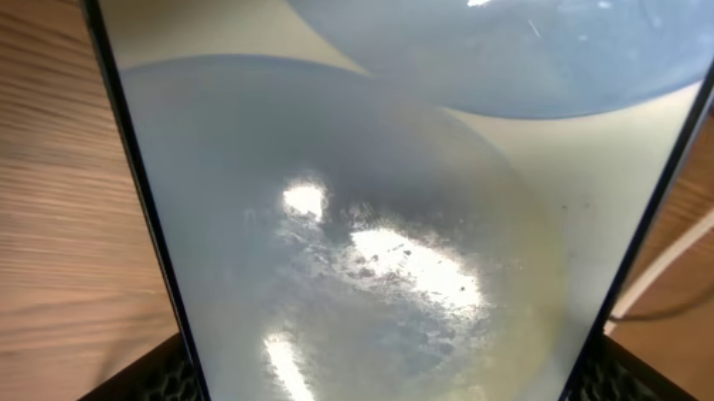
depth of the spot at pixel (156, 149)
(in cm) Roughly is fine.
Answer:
6 cm
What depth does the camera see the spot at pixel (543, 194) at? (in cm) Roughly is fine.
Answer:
6 cm
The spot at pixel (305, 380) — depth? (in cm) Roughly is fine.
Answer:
8 cm
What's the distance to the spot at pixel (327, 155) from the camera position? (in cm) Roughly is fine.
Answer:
6 cm
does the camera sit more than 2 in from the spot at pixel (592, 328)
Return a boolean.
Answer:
true
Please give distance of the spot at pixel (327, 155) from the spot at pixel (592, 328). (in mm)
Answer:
55 mm
